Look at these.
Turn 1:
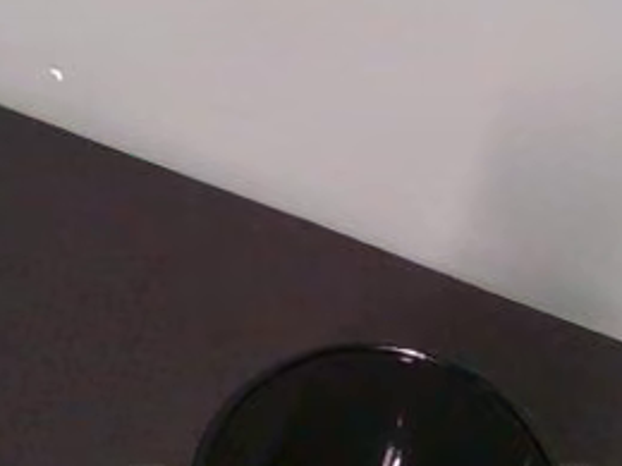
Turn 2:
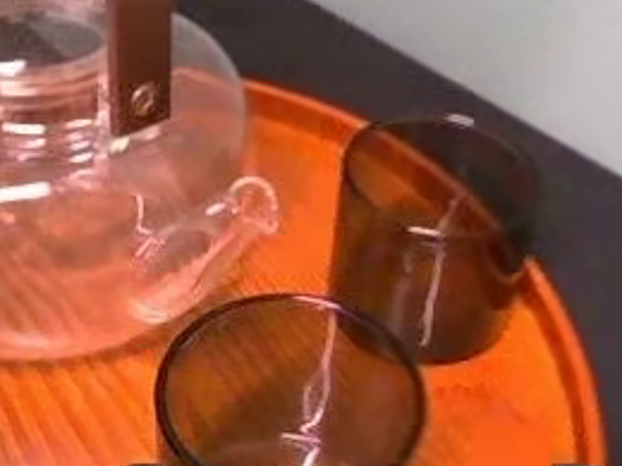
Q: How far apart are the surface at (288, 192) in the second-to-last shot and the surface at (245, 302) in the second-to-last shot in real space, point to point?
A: My estimate is 4.8 cm.
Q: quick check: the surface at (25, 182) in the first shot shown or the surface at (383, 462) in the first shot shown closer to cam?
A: The surface at (383, 462) in the first shot shown, by the look of it.
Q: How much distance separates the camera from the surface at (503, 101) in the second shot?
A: It's about 48.7 cm away.
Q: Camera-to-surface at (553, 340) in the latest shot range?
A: It's 32.9 cm away.
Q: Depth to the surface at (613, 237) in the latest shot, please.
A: I'd estimate 40.0 cm.
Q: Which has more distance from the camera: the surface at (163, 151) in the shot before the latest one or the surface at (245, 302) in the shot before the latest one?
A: The surface at (163, 151) in the shot before the latest one, by depth.
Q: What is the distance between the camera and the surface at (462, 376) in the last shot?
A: About 32.2 cm.
